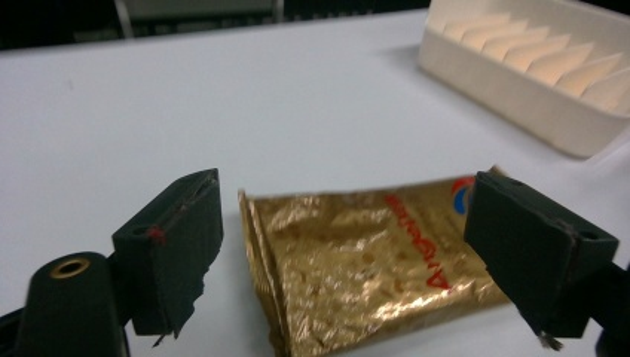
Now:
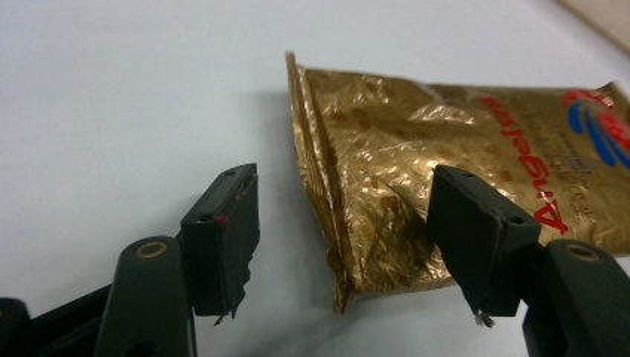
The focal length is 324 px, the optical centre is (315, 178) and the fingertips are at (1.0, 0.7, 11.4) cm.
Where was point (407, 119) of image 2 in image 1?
[329, 226]
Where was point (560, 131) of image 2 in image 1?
[446, 214]
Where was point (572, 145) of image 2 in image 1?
[455, 223]
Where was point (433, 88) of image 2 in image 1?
[350, 197]
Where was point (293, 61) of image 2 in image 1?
[244, 195]
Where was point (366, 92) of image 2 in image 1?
[299, 209]
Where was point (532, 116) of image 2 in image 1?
[424, 206]
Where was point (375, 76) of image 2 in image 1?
[306, 195]
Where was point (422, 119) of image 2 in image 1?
[339, 224]
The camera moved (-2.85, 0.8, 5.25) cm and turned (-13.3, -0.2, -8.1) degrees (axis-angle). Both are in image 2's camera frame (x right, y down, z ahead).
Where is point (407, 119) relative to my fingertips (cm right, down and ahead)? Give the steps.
Same point in image 1: (329, 226)
Lens distortion: small
Without the rotation = (329, 226) rotated by (13.3, 0.2, 8.1) degrees = (328, 152)
Parallax in x = 328 - 407 = -79 px
Pixels from centre = 328 - 315 = 13 px
Depth = (focal length * move right - pixels from centre * move ahead) / parallax = (324 * (-2.85) - 13 * 5.25) / (-79) = (-923.4 - 68.25) / (-79) = -991.65 / (-79) = 12.6 cm
Right of the camera = (x - centre x) * depth / focal length = (407 - 315) * 12.6 / 324 = 3.6 cm
Down from the camera = (y - centre y) * depth / focal length = (119 - 178) * 12.6 / 324 = -2.3 cm
Offset = (right, down, depth) - fingertips = (3.6, -2.3, 12.6) - (1.0, 0.7, 11.4) = (2.6, -3.0, 1.2) cm
Would the fingertips close on that exact spot? no
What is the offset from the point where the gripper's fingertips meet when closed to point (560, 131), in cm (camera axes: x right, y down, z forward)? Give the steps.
Same point in image 1: (446, 214)
Lens distortion: small
Without the rotation = (446, 214) rotated by (13.3, 0.2, 8.1) degrees = (446, 157)
Parallax in x = 446 - 560 = -114 px
Pixels from centre = 446 - 315 = 131 px
Depth = (focal length * move right - pixels from centre * move ahead) / parallax = (324 * (-2.85) - 131 * 5.25) / (-114) = (-923.4 - 687.75) / (-114) = -1611.15 / (-114) = 14.1 cm
Right of the camera = (x - centre x) * depth / focal length = (560 - 315) * 14.1 / 324 = 10.7 cm
Down from the camera = (y - centre y) * depth / focal length = (131 - 178) * 14.1 / 324 = -2.0 cm
Offset = (right, down, depth) - fingertips = (10.7, -2.0, 14.1) - (1.0, 0.7, 11.4) = (9.7, -2.7, 2.7) cm
Would the fingertips close on that exact spot? no
